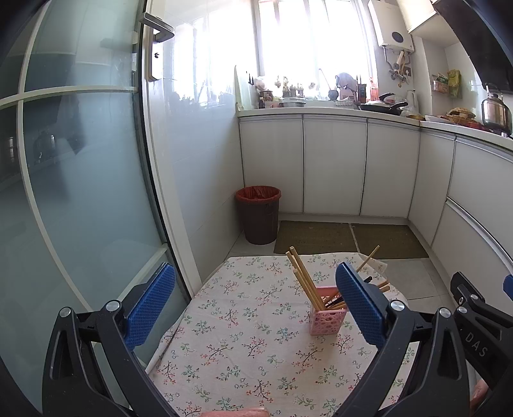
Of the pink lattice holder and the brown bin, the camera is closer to the pink lattice holder.
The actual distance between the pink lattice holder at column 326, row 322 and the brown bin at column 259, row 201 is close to 77 cm.
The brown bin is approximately 22 cm in width.
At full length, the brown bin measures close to 37 cm.
